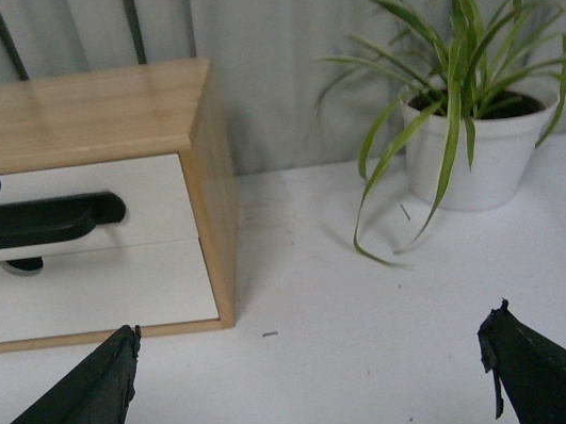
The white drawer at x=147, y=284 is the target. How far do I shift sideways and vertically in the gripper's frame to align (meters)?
0.112 m to the left, 0.170 m down
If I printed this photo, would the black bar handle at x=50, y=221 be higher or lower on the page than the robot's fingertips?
higher
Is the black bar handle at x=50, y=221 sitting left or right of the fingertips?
left
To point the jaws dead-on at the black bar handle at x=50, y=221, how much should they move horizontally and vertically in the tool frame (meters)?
0.167 m to the left, 0.084 m down
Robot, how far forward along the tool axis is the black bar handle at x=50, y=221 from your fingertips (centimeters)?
20.6 cm
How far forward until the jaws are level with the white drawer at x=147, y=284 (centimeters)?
24.0 cm
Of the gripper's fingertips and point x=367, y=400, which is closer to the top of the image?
the gripper's fingertips
